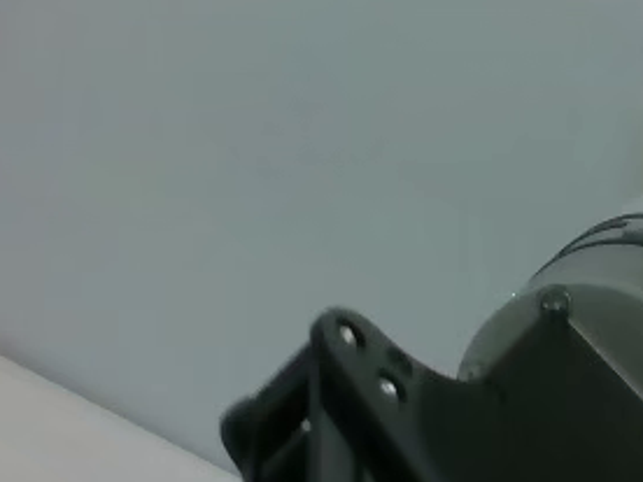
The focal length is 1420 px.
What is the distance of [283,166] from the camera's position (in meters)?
0.793

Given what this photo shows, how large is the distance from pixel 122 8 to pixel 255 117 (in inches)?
3.82

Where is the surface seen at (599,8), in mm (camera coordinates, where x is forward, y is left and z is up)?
(756, -149, 125)

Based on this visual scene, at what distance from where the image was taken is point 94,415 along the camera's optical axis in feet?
2.624

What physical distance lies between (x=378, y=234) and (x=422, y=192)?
0.034m

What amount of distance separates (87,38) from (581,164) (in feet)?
0.936

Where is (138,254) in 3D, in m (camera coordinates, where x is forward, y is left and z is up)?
(0.812, 0.103, -0.008)

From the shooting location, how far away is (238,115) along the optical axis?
79.6cm

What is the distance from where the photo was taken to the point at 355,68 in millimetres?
782

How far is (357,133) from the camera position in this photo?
784 mm

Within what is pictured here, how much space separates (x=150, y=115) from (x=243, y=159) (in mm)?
59

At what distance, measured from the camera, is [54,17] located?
31.96 inches

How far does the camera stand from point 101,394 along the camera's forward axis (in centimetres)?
81.9

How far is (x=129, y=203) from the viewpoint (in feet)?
2.659

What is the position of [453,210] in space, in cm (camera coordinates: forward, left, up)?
(77.7, -7.2, 1.7)

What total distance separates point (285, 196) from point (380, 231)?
0.057 m

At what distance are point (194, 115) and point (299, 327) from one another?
13.3 cm

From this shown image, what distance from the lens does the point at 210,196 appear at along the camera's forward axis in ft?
2.631
